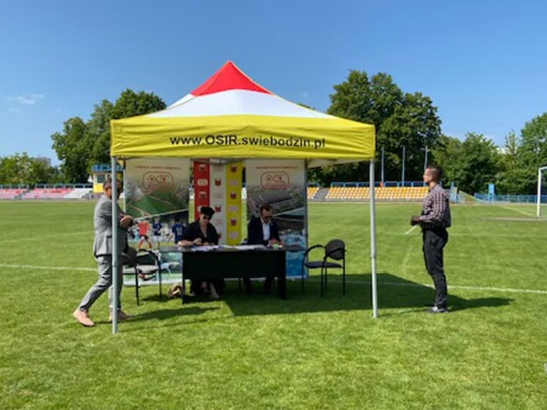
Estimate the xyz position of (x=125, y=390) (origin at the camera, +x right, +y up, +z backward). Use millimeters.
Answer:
(-1302, -1636, -4447)

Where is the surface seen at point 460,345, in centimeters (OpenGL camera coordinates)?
(211, -158, -574)

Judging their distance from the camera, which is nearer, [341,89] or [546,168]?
[546,168]

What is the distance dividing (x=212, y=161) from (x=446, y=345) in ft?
18.3

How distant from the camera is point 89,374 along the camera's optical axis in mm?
4862

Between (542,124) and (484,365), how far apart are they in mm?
71294

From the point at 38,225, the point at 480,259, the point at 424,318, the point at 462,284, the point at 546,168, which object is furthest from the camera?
the point at 546,168

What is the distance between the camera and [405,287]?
9300 mm

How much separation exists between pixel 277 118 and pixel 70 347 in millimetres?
3756

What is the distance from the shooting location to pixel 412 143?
73647 millimetres

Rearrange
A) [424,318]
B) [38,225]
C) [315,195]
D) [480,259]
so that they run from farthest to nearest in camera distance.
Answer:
1. [315,195]
2. [38,225]
3. [480,259]
4. [424,318]

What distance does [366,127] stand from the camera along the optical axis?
6.78 m

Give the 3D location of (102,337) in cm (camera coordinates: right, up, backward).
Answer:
(-205, -160, -608)

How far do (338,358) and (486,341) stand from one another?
1890 mm

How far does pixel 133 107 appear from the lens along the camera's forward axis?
249 feet

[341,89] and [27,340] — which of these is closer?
[27,340]

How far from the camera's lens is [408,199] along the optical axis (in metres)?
62.6

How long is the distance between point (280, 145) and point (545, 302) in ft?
16.1

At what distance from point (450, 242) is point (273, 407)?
13.6 m

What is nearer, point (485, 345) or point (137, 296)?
point (485, 345)

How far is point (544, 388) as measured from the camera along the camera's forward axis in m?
4.49

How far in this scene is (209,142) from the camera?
641 cm

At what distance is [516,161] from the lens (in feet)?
246
